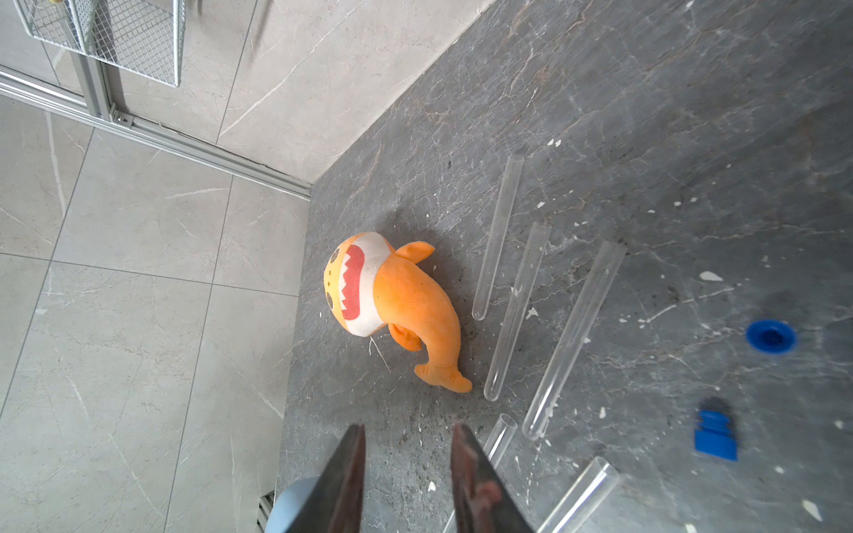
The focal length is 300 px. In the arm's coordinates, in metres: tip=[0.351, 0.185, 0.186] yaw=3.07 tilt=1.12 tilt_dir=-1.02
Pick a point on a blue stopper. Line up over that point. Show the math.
Blue stopper: at (715, 443)
Going straight down, the gripper lands at: (412, 437)
Error right in the picture ≈ 0.047 m
Error up in the picture ≈ -0.010 m
Picture right, in the arm's axes = (cos(yaw), sin(yaw)) = (cos(3.07), sin(3.07)) = (-0.997, 0.072)
Picture up, in the arm's axes = (-sin(yaw), cos(yaw)) = (-0.072, -0.997)
Move = error right · picture right + error up · picture up = 0.047 · (-0.997, 0.072) + (-0.010) · (-0.072, -0.997) = (-0.046, 0.013) m
Target = tip + move = (0.351, 0.185) + (-0.046, 0.013) = (0.305, 0.198) m
Length of the move = √((-0.046)² + 0.013²) = 0.048 m
Lined up already (within 0.02 m)? 0.048 ≥ 0.02, so no
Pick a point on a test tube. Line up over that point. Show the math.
Test tube: at (537, 239)
Going straight down, the gripper lands at: (412, 437)
Error right in the picture ≈ -0.030 m, ignoring height (the point only appears right of the landing spot because of the viewpoint)
Error up in the picture ≈ 0.126 m
Picture right, in the arm's axes = (cos(yaw), sin(yaw)) = (cos(3.07), sin(3.07)) = (-0.997, 0.072)
Picture up, in the arm's axes = (-sin(yaw), cos(yaw)) = (-0.072, -0.997)
Move = error right · picture right + error up · picture up = -0.030 · (-0.997, 0.072) + 0.126 · (-0.072, -0.997) = (0.021, -0.128) m
Target = tip + move = (0.351, 0.185) + (0.021, -0.128) = (0.372, 0.057) m
Length of the move = √(0.021² + (-0.128)²) = 0.130 m
Lined up already (within 0.02 m)? 0.130 ≥ 0.02, so no
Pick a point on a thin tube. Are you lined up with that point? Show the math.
Thin tube: at (516, 161)
Going straight down, the gripper lands at: (412, 437)
Error right in the picture ≈ -0.038 m, ignoring height (the point only appears right of the landing spot because of the viewpoint)
Error up in the picture ≈ 0.205 m
Picture right, in the arm's axes = (cos(yaw), sin(yaw)) = (cos(3.07), sin(3.07)) = (-0.997, 0.072)
Picture up, in the arm's axes = (-sin(yaw), cos(yaw)) = (-0.072, -0.997)
Move = error right · picture right + error up · picture up = -0.038 · (-0.997, 0.072) + 0.205 · (-0.072, -0.997) = (0.023, -0.207) m
Target = tip + move = (0.351, 0.185) + (0.023, -0.207) = (0.374, -0.022) m
Length of the move = √(0.023² + (-0.207)²) = 0.208 m
Lined up (within 0.02 m)? 0.208 ≥ 0.02, so no
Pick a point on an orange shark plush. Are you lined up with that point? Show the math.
Orange shark plush: at (380, 291)
Going straight down, the gripper lands at: (412, 437)
Error right in the picture ≈ -0.175 m
Error up in the picture ≈ 0.102 m
Picture right, in the arm's axes = (cos(yaw), sin(yaw)) = (cos(3.07), sin(3.07)) = (-0.997, 0.072)
Picture up, in the arm's axes = (-sin(yaw), cos(yaw)) = (-0.072, -0.997)
Move = error right · picture right + error up · picture up = -0.175 · (-0.997, 0.072) + 0.102 · (-0.072, -0.997) = (0.167, -0.114) m
Target = tip + move = (0.351, 0.185) + (0.167, -0.114) = (0.518, 0.071) m
Length of the move = √(0.167² + (-0.114)²) = 0.202 m
Lined up (within 0.02 m)? 0.202 ≥ 0.02, so no
